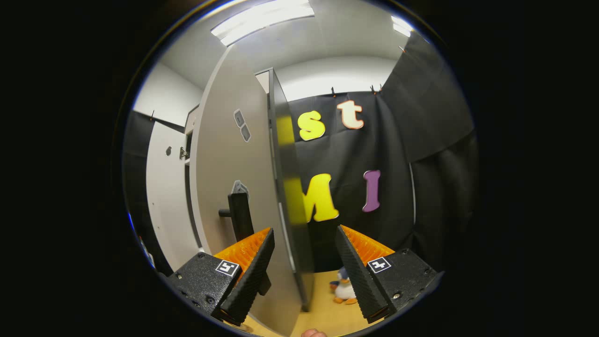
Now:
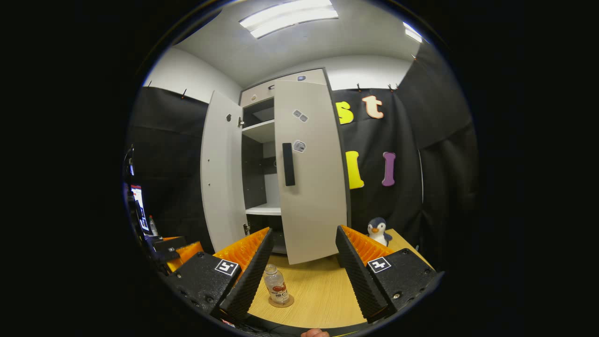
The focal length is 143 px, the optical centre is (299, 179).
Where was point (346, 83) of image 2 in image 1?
[318, 88]
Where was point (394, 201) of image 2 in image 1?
[378, 226]
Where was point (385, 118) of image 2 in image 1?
[367, 128]
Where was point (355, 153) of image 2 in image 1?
[327, 176]
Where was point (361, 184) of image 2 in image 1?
[335, 214]
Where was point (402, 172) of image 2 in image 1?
[389, 193]
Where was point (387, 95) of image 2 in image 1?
[369, 99]
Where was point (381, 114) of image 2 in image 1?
[360, 123]
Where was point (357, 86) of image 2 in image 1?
[332, 90]
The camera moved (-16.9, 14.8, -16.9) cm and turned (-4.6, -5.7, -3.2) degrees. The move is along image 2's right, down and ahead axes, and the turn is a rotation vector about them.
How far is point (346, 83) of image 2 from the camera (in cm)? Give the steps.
Same point in image 1: (318, 88)
Lens distortion: too large to triangulate
Estimated depth ~ 106.9 cm
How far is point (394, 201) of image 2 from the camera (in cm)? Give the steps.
Same point in image 1: (378, 226)
Lens distortion: too large to triangulate
Estimated depth ~ 94.6 cm
